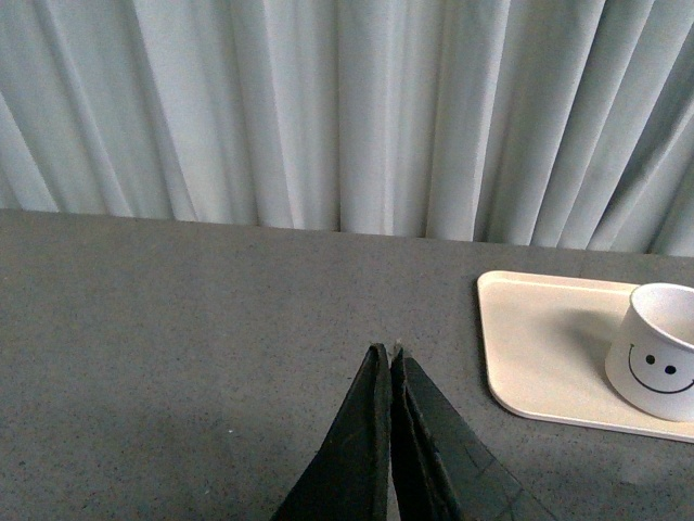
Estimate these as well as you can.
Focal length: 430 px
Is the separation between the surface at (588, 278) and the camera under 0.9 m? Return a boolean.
true
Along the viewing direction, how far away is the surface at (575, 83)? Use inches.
~19.0 in
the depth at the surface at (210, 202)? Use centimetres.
~66.8 cm
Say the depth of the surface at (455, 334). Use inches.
~18.0 in
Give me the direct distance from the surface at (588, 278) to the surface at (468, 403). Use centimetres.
~28.3 cm
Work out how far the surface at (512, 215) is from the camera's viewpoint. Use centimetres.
~60.8 cm
